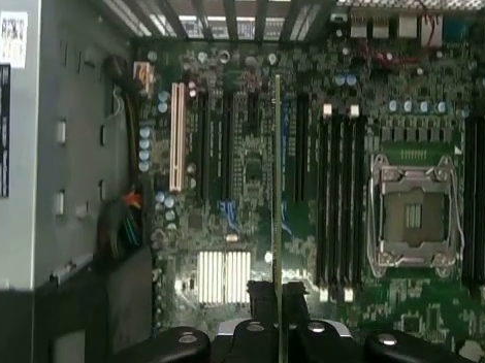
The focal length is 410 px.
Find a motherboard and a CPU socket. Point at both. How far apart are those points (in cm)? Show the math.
Motherboard: at (306, 163), depth ~ 34.0 cm
CPU socket: at (415, 230), depth ~ 33.9 cm
Gap across the image ~ 10.7 cm
Depth gap = 34.0 - 33.9 = 0.1 cm
Distance = sqrt(gap across the image**2 + depth gap**2) = sqrt(10.7**2 + 0.1**2) = 10.7 cm
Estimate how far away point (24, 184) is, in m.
0.193
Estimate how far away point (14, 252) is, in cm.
19.3
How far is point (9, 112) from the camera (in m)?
0.192
